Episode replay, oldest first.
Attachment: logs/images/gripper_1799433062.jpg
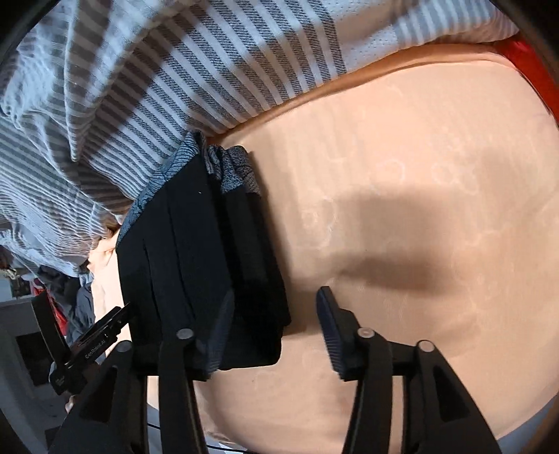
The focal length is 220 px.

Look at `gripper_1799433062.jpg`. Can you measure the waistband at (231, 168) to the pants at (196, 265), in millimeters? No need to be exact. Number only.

81

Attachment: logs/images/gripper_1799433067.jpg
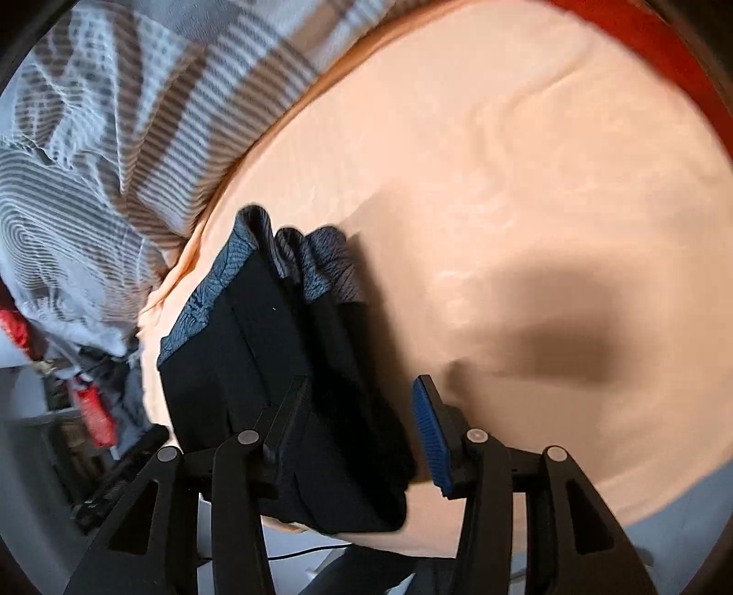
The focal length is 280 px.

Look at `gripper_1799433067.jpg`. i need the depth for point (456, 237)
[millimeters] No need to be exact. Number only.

148

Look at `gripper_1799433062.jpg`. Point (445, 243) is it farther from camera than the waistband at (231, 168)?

No

